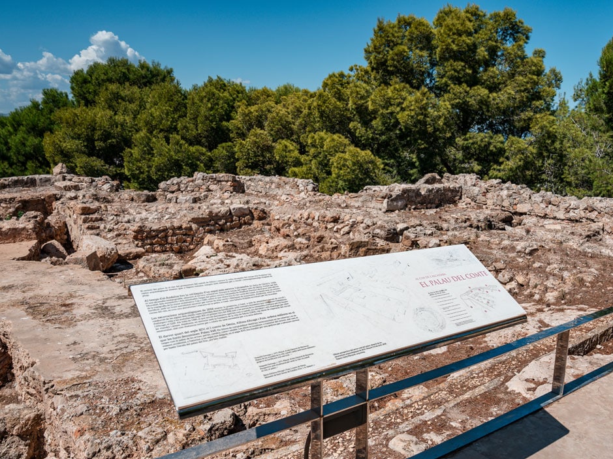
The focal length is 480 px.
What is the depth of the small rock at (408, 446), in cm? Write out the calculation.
Opposite edges: (393, 437), (421, 451)
Actual size ≈ 22.0 cm
Size in the image = √((421 − 393)² + (451 − 437)²) = 31 px
Depth = focal length × actual size / size in the image = 480 × 22.0 / 31 = 340.6 cm
